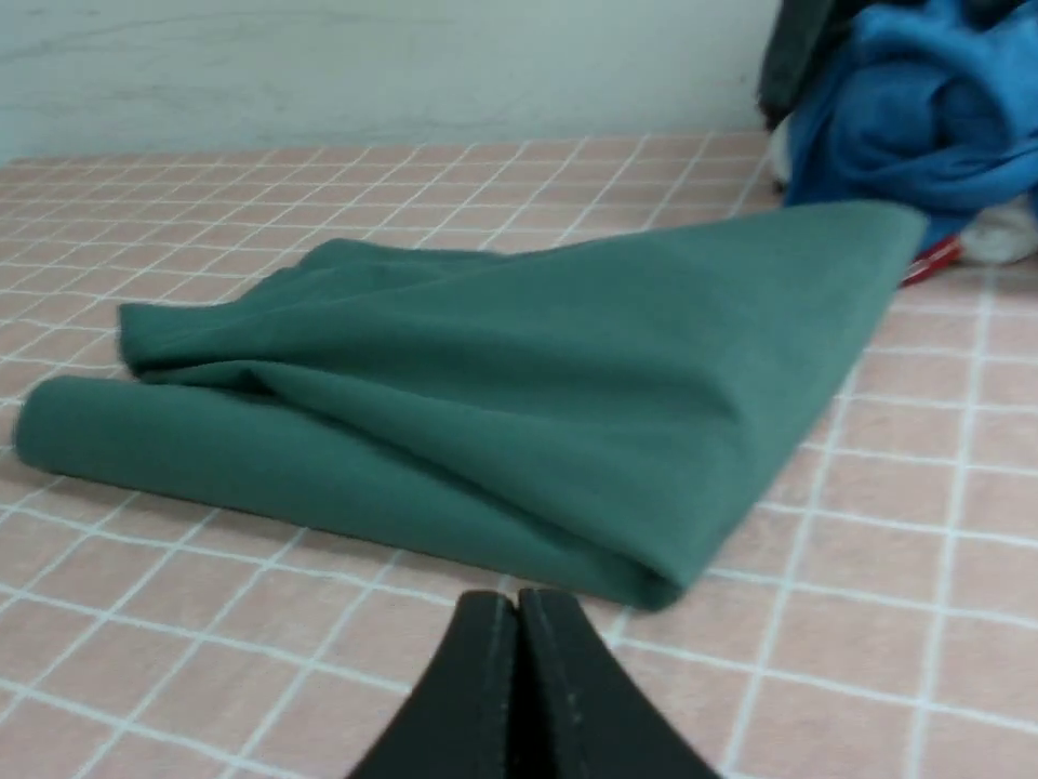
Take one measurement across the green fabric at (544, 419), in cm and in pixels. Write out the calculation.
True span ≈ 37.0 cm
Edge pixels: (22, 458), (828, 399)
Span in the image = √((828 − 22)² + (458 − 399)²) = 808 px
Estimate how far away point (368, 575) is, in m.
0.374
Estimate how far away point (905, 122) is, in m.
0.456
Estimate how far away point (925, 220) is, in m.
0.453
